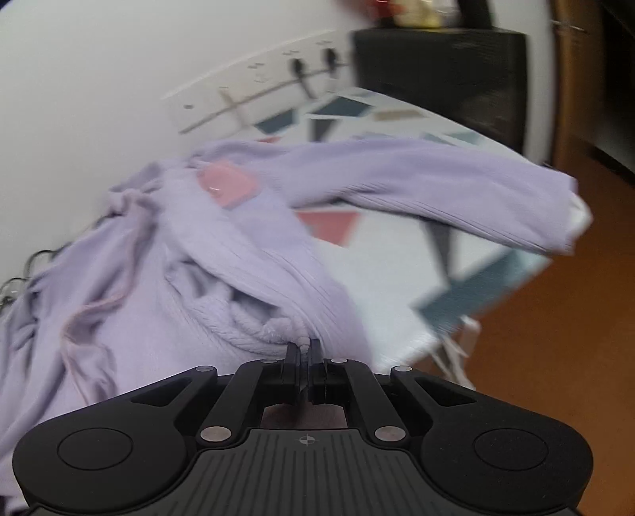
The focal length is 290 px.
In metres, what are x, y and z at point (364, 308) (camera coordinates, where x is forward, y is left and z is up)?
(0.245, -0.051, -0.025)

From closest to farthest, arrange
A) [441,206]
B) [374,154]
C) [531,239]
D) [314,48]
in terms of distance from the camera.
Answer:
1. [531,239]
2. [441,206]
3. [374,154]
4. [314,48]

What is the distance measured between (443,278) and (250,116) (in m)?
0.592

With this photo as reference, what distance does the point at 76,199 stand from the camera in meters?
0.560

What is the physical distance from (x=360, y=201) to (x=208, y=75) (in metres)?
0.487

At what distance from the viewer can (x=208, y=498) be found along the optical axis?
0.126ft

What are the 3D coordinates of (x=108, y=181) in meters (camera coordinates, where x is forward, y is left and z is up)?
(0.576, 0.464, 0.230)

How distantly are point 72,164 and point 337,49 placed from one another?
2.245 ft

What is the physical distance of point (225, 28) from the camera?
1.491ft

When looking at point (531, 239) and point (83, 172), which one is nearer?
point (531, 239)

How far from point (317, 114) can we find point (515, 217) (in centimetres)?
45.2

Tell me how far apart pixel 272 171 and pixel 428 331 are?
0.319 m

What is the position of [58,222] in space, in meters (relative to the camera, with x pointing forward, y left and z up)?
(0.564, 0.628, 0.143)

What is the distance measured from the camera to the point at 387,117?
0.453 meters

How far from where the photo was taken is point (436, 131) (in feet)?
1.259

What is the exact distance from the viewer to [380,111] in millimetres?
477

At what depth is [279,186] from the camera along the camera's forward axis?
0.392 metres

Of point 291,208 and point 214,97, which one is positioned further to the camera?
point 214,97

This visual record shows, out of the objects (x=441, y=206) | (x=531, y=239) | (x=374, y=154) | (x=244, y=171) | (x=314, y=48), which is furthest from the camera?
(x=314, y=48)

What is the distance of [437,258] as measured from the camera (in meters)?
0.254

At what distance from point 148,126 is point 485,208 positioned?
65.9 centimetres

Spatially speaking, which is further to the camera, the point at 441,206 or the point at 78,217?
the point at 78,217

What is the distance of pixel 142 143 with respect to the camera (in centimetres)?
56.1
